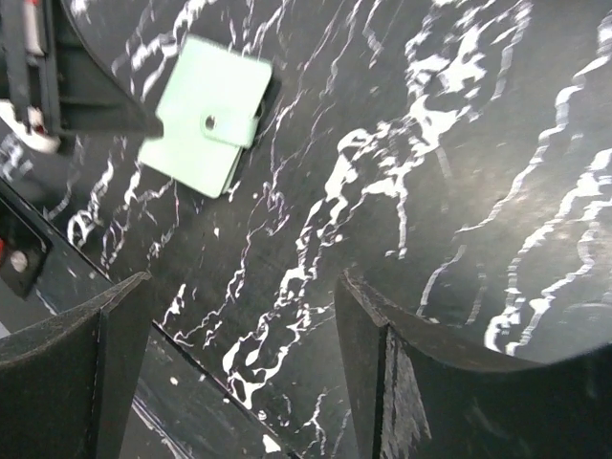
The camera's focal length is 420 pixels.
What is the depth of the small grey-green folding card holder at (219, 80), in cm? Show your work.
Actual span ~ 10.5 cm
Edges: (181, 182), (234, 53)
Apparent span = sqrt((234 - 181)**2 + (182 - 53)**2) = 139 px
Distance from the camera = focal length * actual span / apparent span = 420 * 10.5 / 139 = 31.7 cm
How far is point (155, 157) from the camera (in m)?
0.337
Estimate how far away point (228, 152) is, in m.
0.312
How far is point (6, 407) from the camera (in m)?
0.062
